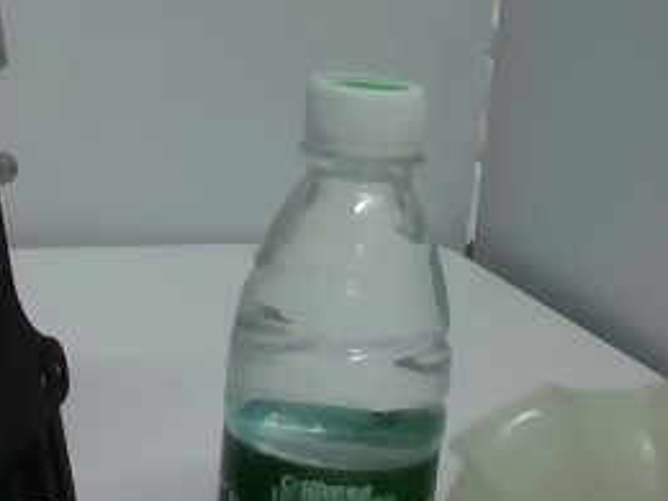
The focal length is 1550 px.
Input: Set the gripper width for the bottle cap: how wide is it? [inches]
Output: 0.9
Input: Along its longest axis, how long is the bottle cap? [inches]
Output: 1.2
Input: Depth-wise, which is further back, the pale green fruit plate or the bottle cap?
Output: pale green fruit plate
